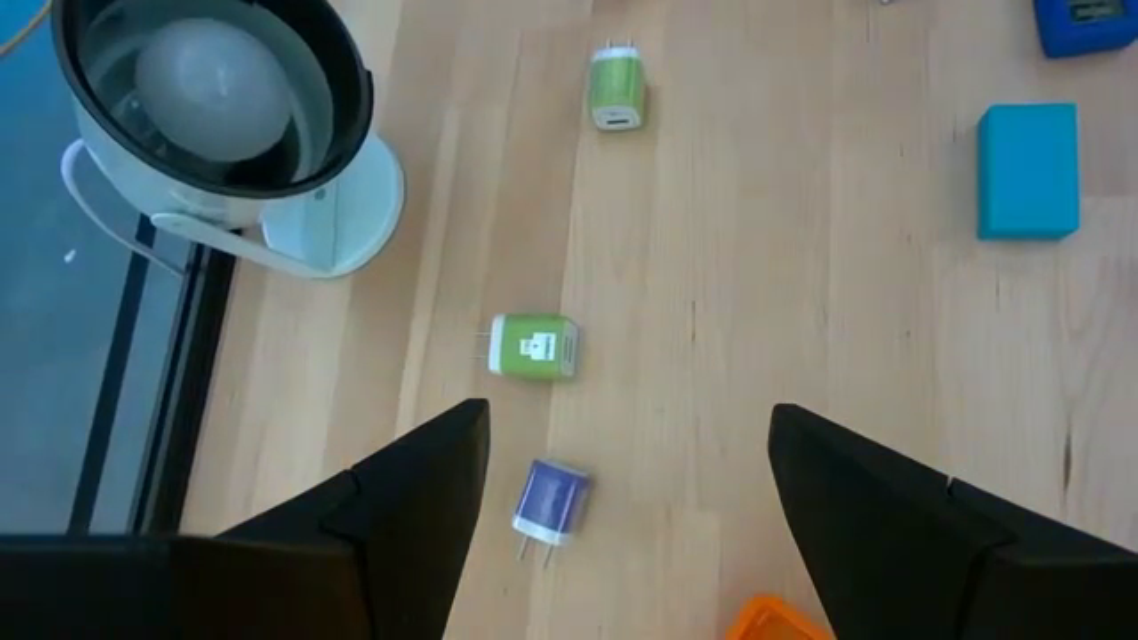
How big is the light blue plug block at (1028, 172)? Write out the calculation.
True size ≈ 6.4 cm
Opposite edges: (1028, 105), (1028, 239)
Size in pixels = 239 - 105 = 134 px
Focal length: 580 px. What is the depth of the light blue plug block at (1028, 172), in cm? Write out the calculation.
Distance = focal length × true size / size in pixels = 580 × 6.4 / 134 = 27.7 cm
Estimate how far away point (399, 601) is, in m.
0.07
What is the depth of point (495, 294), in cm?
33.8
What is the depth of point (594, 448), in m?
0.30
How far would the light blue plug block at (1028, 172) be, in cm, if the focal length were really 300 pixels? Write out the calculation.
Distance = focal length × true size / size in pixels = 300 × 6.4 / 134 = 14.3 cm
